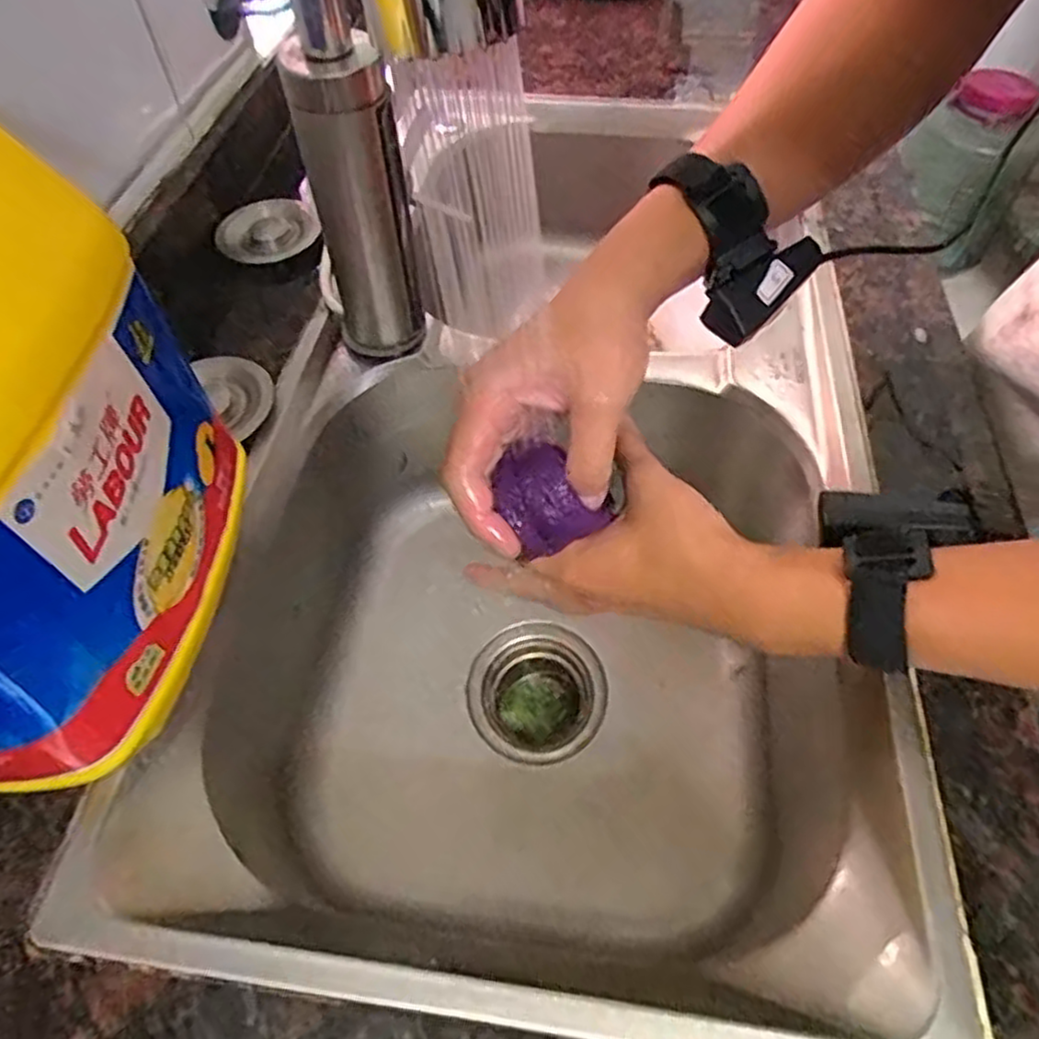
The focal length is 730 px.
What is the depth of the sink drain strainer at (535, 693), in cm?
60.0
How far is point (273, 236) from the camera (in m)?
0.623
